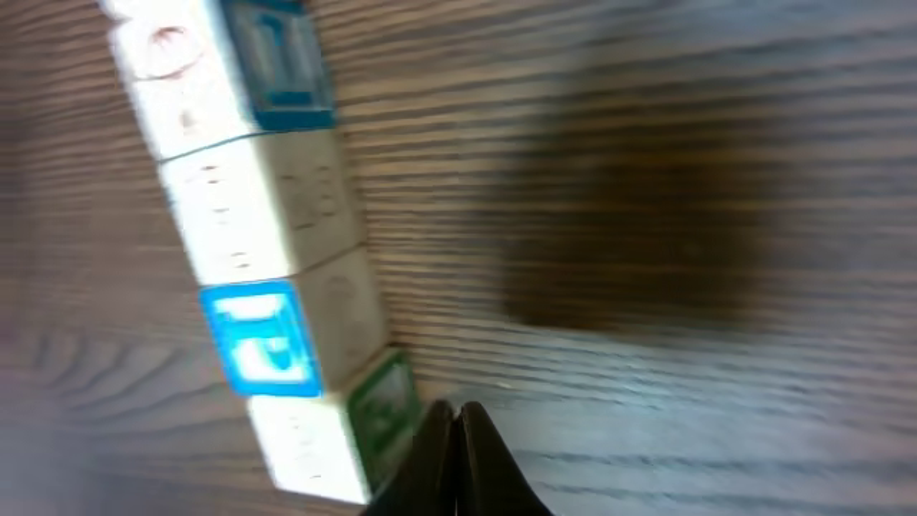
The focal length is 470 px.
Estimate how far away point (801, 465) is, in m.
0.098
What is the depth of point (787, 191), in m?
0.085
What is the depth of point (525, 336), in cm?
11.5
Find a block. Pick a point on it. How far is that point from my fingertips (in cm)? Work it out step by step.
Where the fingertips would meet: pixel (453, 426), depth ≈ 9.5 cm
Block: pixel (297, 324), depth ≈ 10.6 cm
Forward = object depth − fingertip depth = 10.6 − 9.5 = 1.1 cm
Right of the fingertips ≈ -3.6 cm
Down from the fingertips ≈ -1.9 cm
Distance = √(forward² + right² + down²) = √(1.1² + (-3.6)² + (-1.9)²) = 4.2 cm
